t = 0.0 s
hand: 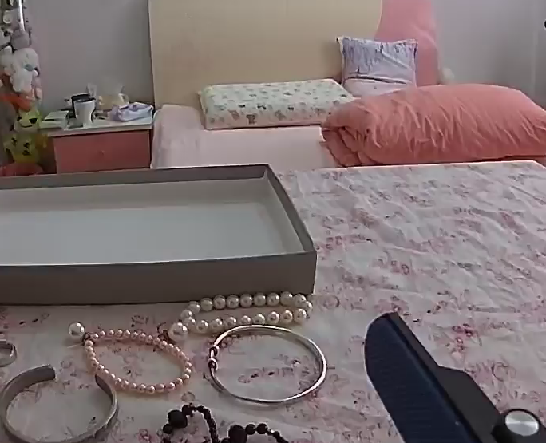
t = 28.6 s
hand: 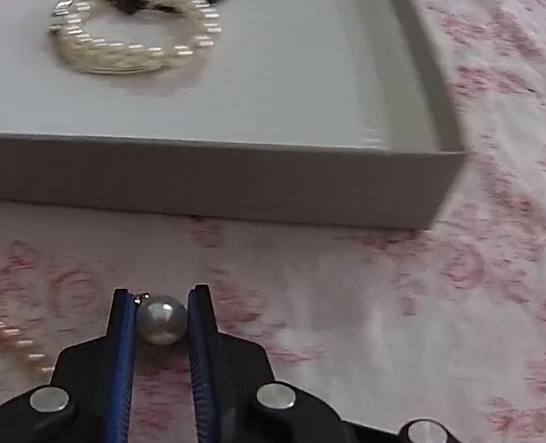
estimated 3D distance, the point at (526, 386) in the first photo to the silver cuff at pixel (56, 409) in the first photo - 0.275 meters
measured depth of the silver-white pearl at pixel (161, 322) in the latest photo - 0.120 meters
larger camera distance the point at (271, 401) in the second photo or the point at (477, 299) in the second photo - The point at (477, 299) in the second photo
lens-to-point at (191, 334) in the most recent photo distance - 0.101 meters
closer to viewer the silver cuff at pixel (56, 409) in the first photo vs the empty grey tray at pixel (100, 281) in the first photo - The silver cuff
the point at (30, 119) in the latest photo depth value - 0.165 meters
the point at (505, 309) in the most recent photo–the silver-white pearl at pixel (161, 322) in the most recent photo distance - 0.102 meters
